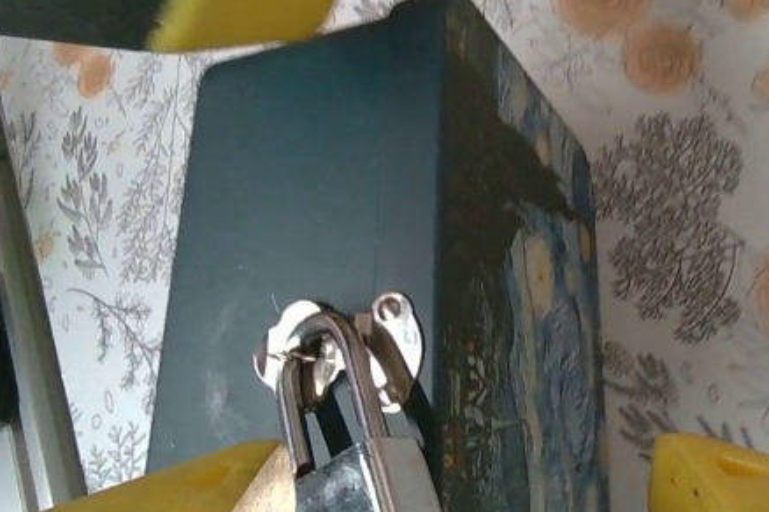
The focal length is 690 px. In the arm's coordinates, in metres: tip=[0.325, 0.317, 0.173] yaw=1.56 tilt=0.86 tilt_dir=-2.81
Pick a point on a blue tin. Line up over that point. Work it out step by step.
Blue tin: at (318, 192)
Going straight down, the gripper lands at: (636, 464)
Offset right in the image ≈ -0.046 m
Offset up in the image ≈ 0.060 m
Image right, in the arm's axes = (cos(yaw), sin(yaw)) = (cos(1.56), sin(1.56)) = (0.011, 1.000)
Image up, in the arm's axes = (-sin(yaw), cos(yaw)) = (-1.000, 0.011)
Move = offset right * image right + offset up * image up = -0.046 * (0.011, 1.000) + 0.060 * (-1.000, 0.011) = (-0.061, -0.045) m
New position = tip + move = (0.325, 0.317) + (-0.061, -0.045) = (0.264, 0.272) m
Distance to move = sqrt((-0.061)^2 + (-0.045)^2) = 0.076 m
Lined up before the move (within 0.02 m)? 0.076 >= 0.02, so no
